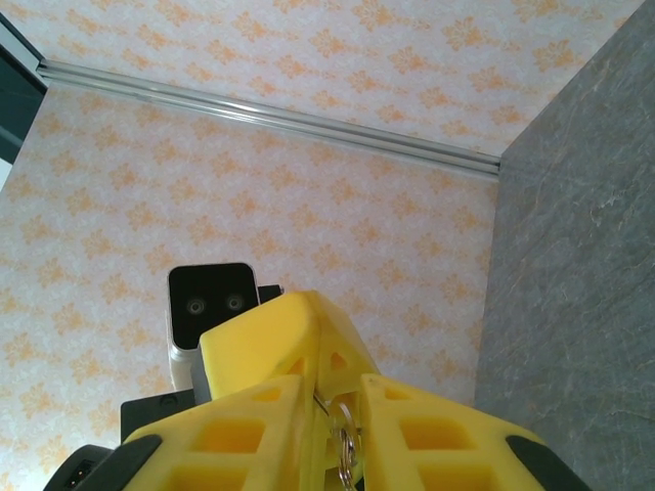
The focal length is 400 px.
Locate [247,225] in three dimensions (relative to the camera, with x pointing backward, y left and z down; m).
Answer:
(-0.773, 0.163, -0.032)

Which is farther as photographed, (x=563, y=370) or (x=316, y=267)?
(x=316, y=267)

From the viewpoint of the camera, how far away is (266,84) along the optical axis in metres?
0.74

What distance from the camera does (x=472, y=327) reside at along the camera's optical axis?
73.5cm

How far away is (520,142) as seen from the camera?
2.202 ft

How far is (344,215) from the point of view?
78.4 centimetres

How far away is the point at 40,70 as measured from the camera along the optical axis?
82.1 centimetres

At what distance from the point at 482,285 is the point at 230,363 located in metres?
0.72

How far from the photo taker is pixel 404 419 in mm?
70

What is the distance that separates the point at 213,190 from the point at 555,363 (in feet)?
2.10

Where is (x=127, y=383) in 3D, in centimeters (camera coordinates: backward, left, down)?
(-69.5, 35.8, 24.7)

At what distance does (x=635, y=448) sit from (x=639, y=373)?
0.185 feet

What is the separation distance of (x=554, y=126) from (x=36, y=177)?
3.051ft

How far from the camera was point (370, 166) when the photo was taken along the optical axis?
81.2 centimetres

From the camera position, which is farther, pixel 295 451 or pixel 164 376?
pixel 164 376

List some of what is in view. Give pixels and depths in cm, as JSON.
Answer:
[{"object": "key", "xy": [346, 447], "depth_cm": 11.0}]

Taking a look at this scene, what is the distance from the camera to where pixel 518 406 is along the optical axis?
0.49m
